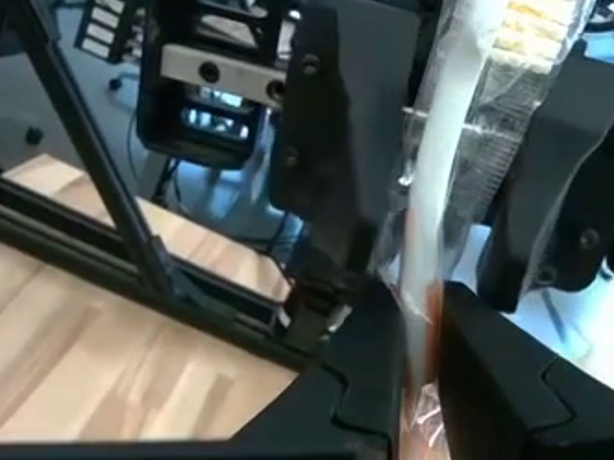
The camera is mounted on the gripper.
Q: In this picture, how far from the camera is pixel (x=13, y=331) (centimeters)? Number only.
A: 49.7
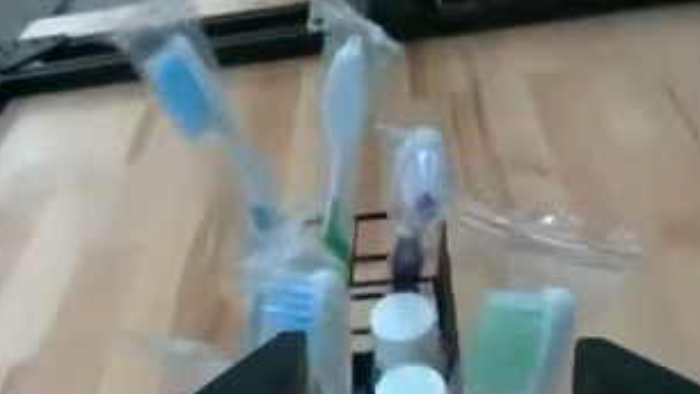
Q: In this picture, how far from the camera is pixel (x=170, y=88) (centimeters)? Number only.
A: 24.4
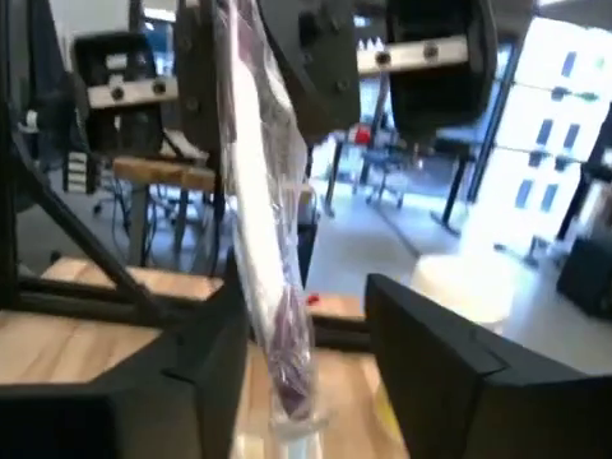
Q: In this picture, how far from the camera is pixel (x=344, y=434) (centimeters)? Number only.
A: 48.9
